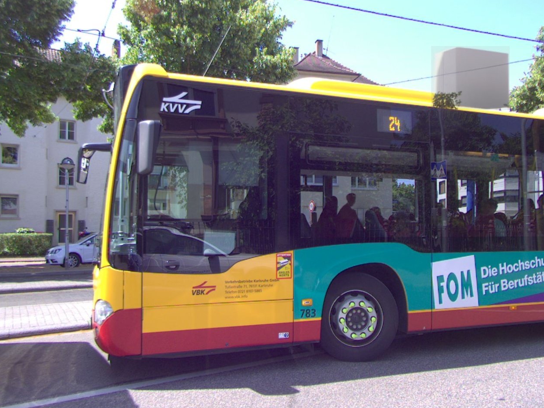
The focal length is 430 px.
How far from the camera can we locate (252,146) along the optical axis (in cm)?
435

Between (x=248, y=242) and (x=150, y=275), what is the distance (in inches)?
37.4

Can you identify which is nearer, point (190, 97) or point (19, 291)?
point (190, 97)

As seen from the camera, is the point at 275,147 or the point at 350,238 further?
the point at 350,238

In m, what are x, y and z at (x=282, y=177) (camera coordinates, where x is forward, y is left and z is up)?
(4.34, -0.11, 0.25)

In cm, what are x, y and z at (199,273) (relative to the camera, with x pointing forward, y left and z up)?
(393, 68, -62)

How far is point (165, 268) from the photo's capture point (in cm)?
379

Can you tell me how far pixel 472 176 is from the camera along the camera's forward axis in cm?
840

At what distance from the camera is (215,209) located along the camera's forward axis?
4.35 m

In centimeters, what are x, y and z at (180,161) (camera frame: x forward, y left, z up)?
(395, 85, 38)

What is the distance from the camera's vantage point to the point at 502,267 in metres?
5.30

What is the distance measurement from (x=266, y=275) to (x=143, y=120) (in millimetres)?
1795

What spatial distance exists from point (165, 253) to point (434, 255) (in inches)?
119

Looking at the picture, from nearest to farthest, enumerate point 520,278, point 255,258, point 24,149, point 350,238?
point 255,258 → point 350,238 → point 520,278 → point 24,149

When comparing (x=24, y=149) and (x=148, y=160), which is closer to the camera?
(x=148, y=160)

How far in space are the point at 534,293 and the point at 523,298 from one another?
17cm

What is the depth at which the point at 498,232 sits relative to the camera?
5.96m

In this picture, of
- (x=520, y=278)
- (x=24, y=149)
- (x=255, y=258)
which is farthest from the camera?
(x=24, y=149)

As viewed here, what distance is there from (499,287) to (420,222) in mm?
1326

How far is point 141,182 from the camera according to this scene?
12.6 feet

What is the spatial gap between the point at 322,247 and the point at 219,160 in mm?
1351

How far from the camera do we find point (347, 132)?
4.57 m

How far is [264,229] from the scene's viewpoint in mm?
4124
